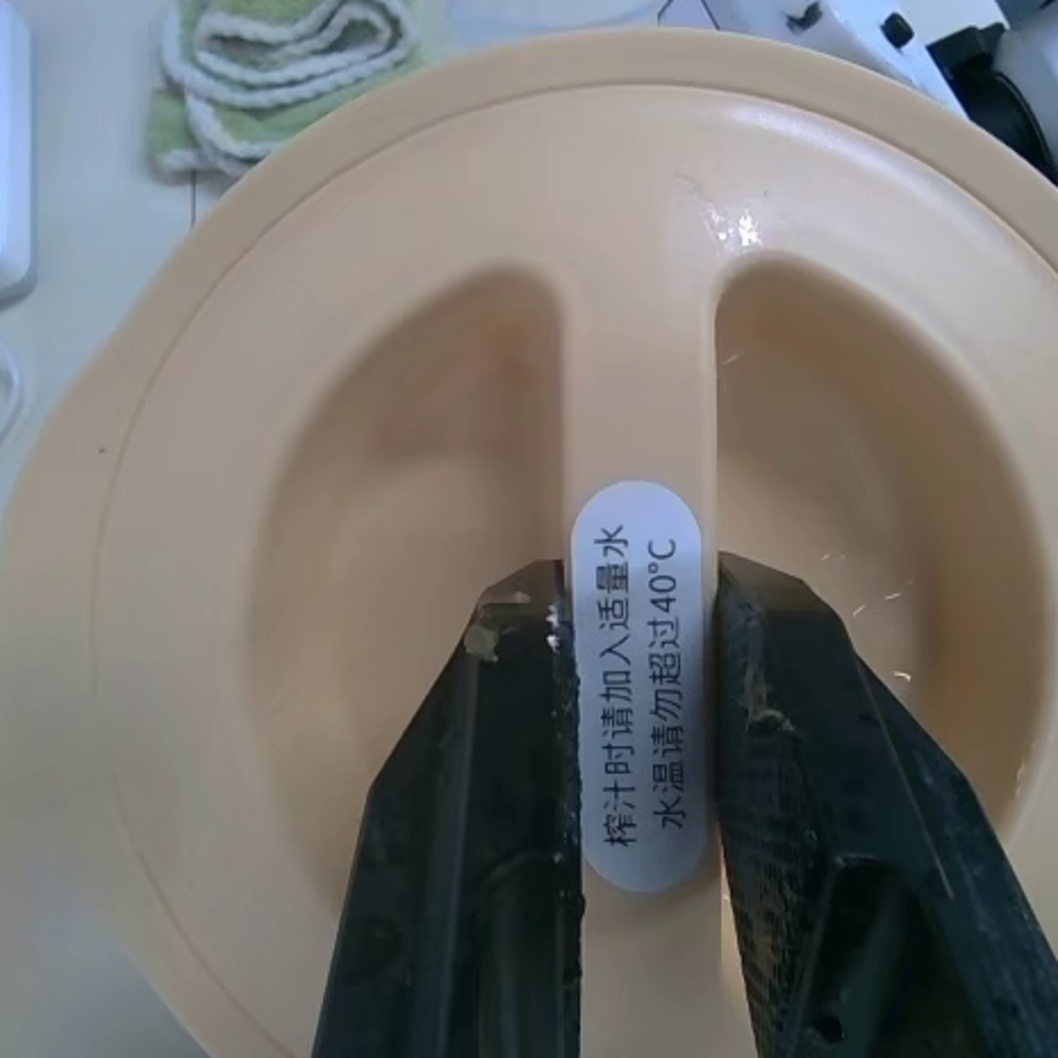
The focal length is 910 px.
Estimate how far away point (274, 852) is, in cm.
9.9
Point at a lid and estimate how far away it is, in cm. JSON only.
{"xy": [713, 267], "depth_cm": 10.0}
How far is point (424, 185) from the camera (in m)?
0.103
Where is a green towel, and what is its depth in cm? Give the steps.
Pixel: (271, 46)
Edge pixels: (164, 70), (399, 70)
Size in the image = 399 - 164 = 235 px
Real size ~ 11.5 cm
Depth = focal length * real size / size in the image = 910 * 11.5 / 235 = 44.5 cm
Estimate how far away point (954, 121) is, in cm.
10.5
